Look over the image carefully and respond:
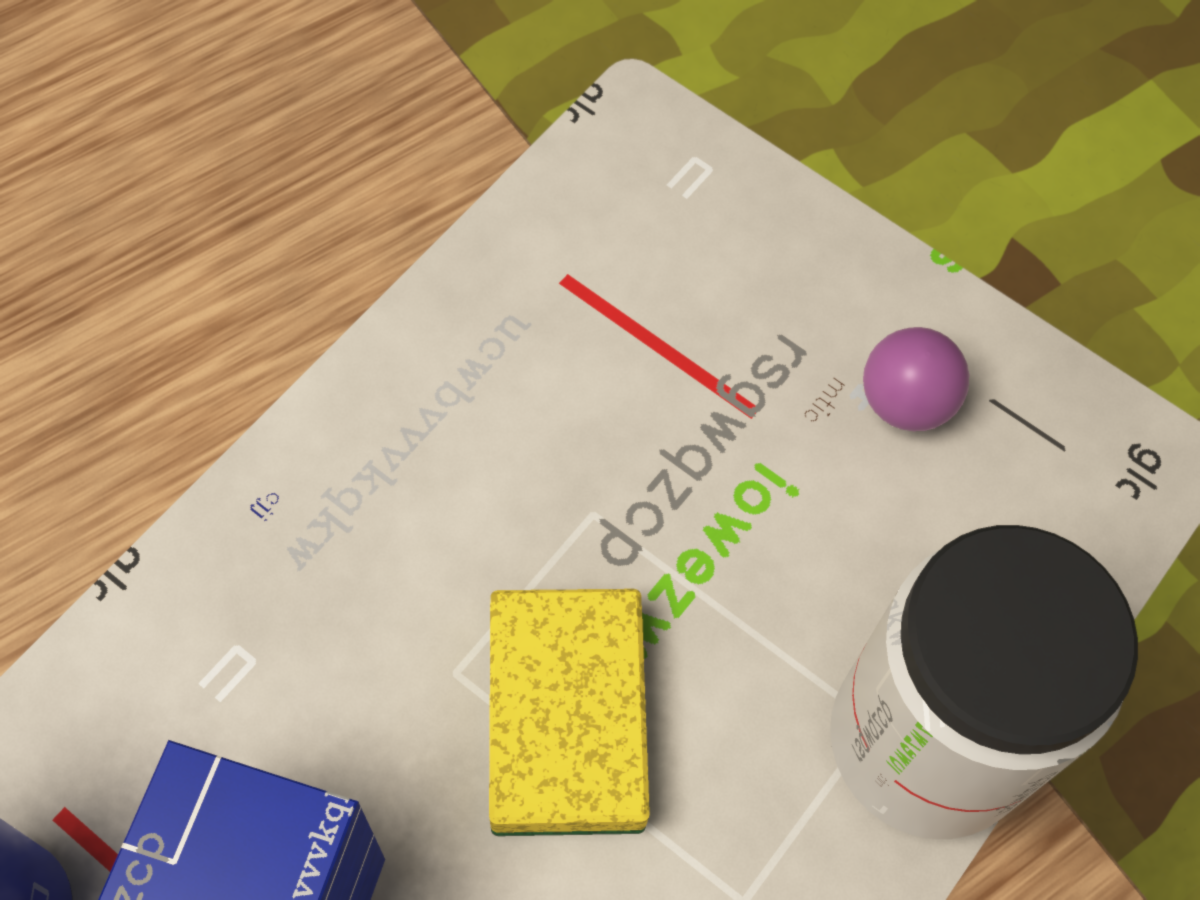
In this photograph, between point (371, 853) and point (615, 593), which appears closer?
point (371, 853)

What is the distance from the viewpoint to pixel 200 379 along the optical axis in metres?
0.662

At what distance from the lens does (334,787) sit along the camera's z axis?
1.937ft

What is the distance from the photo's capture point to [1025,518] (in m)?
0.647

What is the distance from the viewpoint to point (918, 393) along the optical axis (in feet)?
2.060

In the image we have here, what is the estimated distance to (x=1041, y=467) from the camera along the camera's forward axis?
65.7cm

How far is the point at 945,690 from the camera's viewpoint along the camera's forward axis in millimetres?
477

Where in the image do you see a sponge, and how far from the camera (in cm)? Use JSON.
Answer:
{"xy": [567, 713], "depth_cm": 58.0}

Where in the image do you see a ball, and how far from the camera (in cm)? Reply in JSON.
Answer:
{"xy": [916, 379], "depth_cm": 62.7}

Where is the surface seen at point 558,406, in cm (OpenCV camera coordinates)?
(-1.7, -1.8, 66.1)

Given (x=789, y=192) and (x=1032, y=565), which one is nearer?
(x=1032, y=565)

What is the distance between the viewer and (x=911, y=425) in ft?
2.098

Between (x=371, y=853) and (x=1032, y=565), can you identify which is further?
(x=371, y=853)

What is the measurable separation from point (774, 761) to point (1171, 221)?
1098 millimetres

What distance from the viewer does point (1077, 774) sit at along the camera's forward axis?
129.2cm

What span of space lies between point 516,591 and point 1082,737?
0.218 meters

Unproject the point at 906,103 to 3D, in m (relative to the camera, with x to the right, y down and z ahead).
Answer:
(0.306, -0.345, 1.574)

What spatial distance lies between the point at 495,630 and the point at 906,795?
0.161 metres

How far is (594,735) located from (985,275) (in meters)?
1.022
